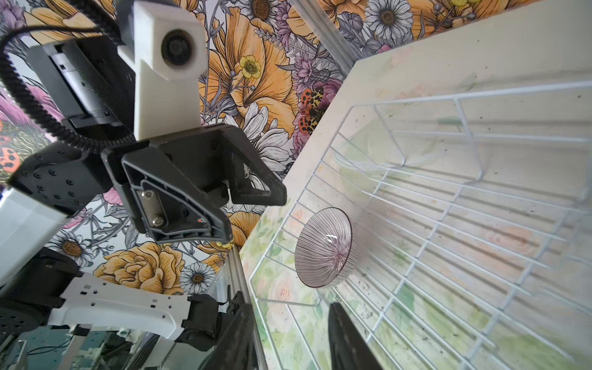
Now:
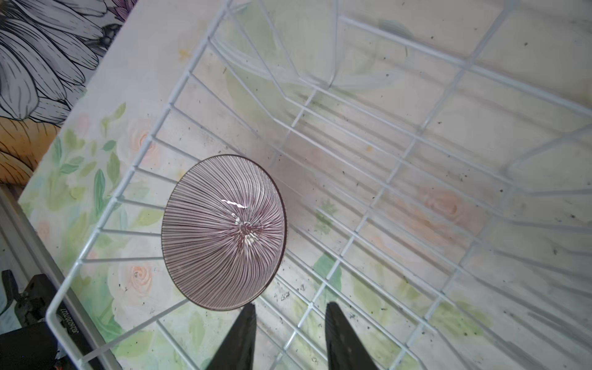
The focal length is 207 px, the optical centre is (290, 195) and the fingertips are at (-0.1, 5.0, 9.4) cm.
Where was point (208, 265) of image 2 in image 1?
[317, 273]
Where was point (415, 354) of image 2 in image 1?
out of view
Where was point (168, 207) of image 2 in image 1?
[299, 237]
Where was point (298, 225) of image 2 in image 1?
[380, 259]
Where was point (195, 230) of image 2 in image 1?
[312, 253]
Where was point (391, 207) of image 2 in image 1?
[456, 243]
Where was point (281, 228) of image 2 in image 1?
[353, 249]
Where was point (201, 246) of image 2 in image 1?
[314, 263]
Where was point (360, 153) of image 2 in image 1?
[428, 205]
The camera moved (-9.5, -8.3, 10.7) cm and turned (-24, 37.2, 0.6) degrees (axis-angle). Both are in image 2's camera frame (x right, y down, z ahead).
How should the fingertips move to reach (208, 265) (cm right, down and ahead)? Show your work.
Same point in image 1: (317, 273)
Lens distortion: small
Corrected for the turn = (317, 273) rotated by (24, -37.2, -0.6) degrees = (173, 184)
Shift in y = 184 − 265 = -81 px
Pixels from centre = 184 − 195 = -11 px
Depth = (focal length × move down − pixels from centre × move ahead) ÷ shift = (207 × (-8.3) − (-11) × 10.7) ÷ (-81) = (-1718.1 − (-117.7)) ÷ (-81) = -1600.4 ÷ (-81) = 19.8 cm
Right of the camera ≈ -7.8 cm
Down from the camera ≈ 6.2 cm
Offset = (right, down, depth) − fingertips = (-7.8, 6.2, 19.8) − (-0.1, 5.0, 9.4) = (-7.7, 1.2, 10.4) cm
Between the fingers? no
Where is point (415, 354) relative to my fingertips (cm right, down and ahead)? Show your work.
Same point in image 1: out of view, so can't triangulate
Depth ≈ 18.9 cm
Right of the camera ≈ 11.5 cm
Down from the camera ≈ 13.5 cm
Offset = (right, down, depth) − fingertips = (11.5, 13.5, 18.9) − (-0.1, 5.0, 9.4) = (11.6, 8.5, 9.5) cm
Between the fingers? no
